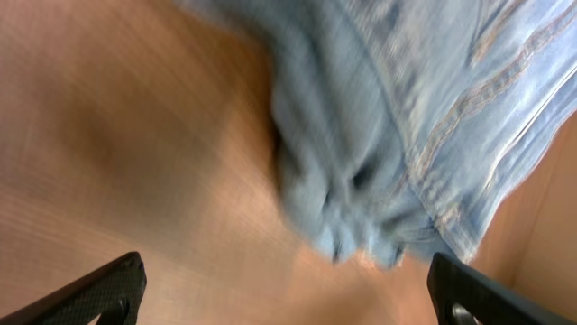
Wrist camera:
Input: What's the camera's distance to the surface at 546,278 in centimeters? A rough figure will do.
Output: 76
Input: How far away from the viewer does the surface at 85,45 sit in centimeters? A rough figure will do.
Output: 8
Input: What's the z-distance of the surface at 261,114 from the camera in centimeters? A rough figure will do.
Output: 13
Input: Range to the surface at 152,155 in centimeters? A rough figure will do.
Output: 11
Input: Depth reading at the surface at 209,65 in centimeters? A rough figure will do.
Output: 11
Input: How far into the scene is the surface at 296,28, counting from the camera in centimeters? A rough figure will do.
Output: 12
